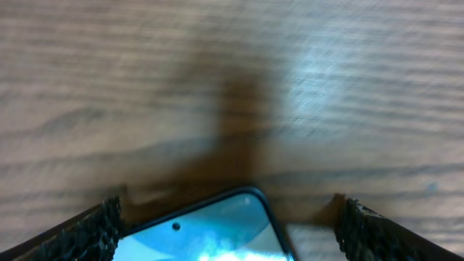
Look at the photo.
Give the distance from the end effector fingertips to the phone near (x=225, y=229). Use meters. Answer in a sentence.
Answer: The phone near (x=225, y=229) is located 0.008 meters from the end effector's fingertips.
